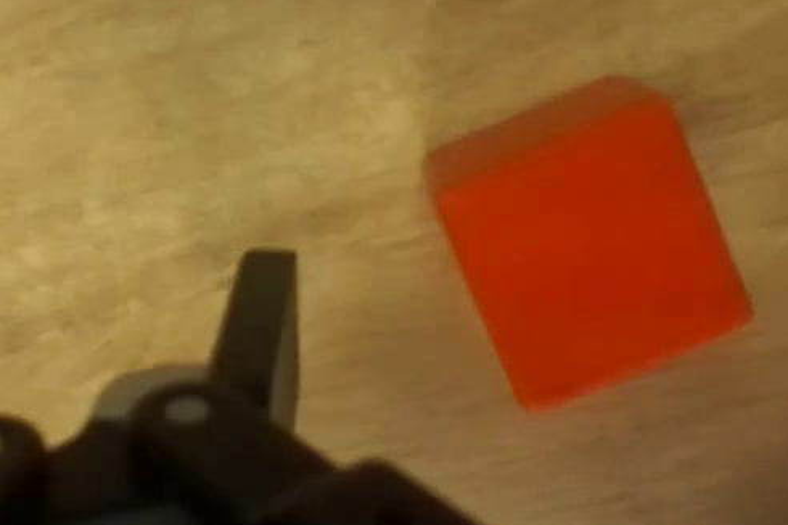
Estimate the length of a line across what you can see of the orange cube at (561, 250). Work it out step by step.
True size: about 3.2 cm
Edge pixels: (468, 289), (706, 190)
Apparent size = sqrt((706 - 468)^2 + (289 - 190)^2) = 258 px
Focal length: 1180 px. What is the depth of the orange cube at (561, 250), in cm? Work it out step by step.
Distance = focal length * true size / apparent size = 1180 * 3.2 / 258 = 14.6 cm
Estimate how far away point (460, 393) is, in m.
0.182
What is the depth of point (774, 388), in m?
0.184
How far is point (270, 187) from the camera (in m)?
0.176
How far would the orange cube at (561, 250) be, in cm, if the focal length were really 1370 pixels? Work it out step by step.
Distance = focal length * true size / apparent size = 1370 * 3.2 / 258 = 17.0 cm
